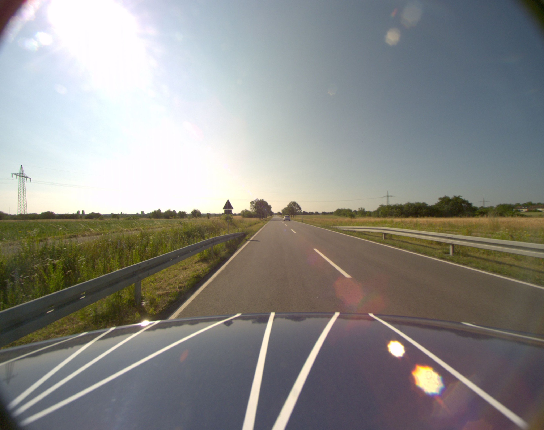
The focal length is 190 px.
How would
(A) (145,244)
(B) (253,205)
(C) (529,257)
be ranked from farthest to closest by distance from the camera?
1. (B) (253,205)
2. (A) (145,244)
3. (C) (529,257)

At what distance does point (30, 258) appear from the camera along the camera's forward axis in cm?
440

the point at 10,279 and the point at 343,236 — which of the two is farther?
the point at 343,236

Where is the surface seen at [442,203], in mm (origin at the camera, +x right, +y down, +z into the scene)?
(64133, -5315, 72154)

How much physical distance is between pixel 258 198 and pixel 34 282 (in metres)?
61.6

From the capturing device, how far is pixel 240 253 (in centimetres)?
876

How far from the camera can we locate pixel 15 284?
3.75m

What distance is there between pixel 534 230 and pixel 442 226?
5.65 meters

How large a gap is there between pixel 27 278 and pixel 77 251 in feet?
3.47

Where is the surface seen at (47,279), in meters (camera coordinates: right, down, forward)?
(-4.75, 1.31, 4.03)

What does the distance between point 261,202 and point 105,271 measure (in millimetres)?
61943

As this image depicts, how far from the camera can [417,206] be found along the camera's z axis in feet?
235

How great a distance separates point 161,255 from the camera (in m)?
7.47

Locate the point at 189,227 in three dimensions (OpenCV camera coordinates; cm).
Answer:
(-506, 61, 1152)

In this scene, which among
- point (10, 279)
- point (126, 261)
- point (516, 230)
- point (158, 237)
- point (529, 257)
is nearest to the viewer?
point (10, 279)

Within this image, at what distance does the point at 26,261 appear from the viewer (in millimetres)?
4270

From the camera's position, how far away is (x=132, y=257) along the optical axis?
20.5 ft

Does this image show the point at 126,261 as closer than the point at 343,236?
Yes

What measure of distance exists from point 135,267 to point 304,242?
8094 mm

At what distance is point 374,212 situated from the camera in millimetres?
76877

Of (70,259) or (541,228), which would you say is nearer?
(70,259)

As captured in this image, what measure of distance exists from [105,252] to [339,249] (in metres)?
8.76

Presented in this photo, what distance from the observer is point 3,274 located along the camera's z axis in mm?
3738
